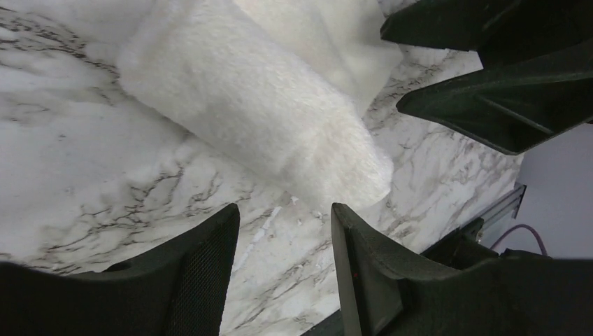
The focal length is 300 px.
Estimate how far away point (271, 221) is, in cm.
24.7
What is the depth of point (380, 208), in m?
0.348
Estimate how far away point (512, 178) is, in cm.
64.2
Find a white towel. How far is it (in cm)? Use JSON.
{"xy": [206, 69], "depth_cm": 11.7}
